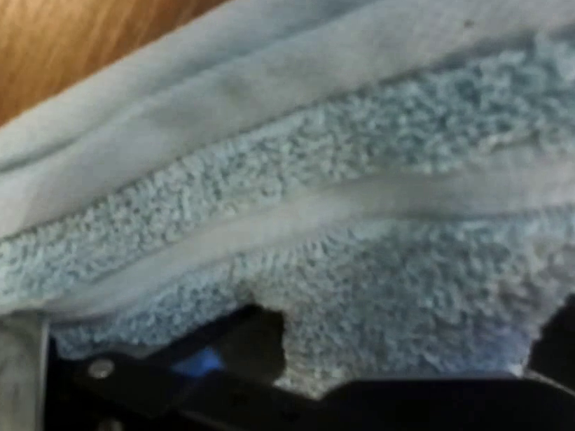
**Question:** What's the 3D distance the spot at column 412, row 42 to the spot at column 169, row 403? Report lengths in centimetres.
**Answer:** Straight line: 8.1 centimetres.

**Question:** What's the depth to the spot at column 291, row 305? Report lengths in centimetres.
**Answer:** I'd say 12.4 centimetres.

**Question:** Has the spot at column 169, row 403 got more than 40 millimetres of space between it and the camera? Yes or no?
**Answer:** Yes.

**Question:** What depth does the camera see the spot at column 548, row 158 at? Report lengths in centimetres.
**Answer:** Close to 10.6 centimetres.

